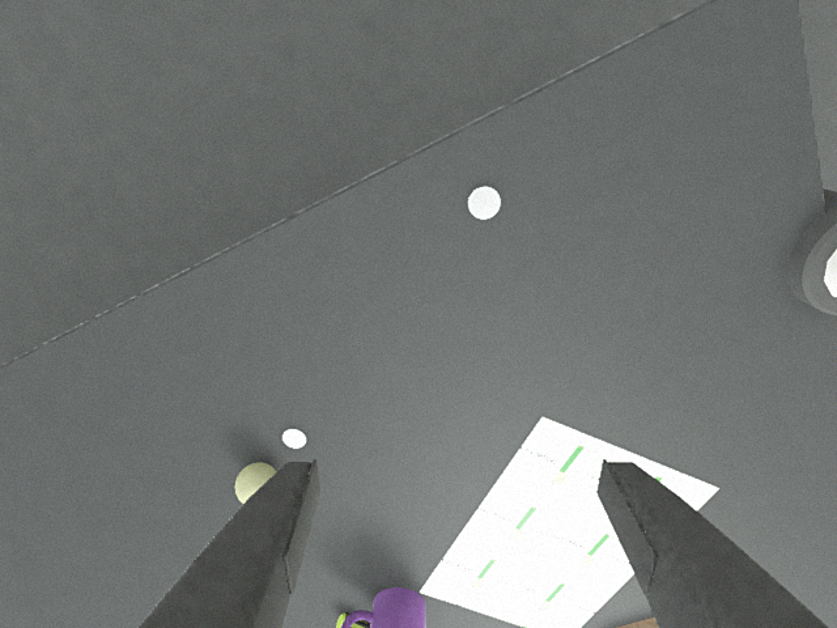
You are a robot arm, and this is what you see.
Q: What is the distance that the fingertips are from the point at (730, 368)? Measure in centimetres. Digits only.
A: 39.4
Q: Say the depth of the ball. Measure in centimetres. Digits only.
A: 44.6
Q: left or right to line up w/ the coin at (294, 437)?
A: left
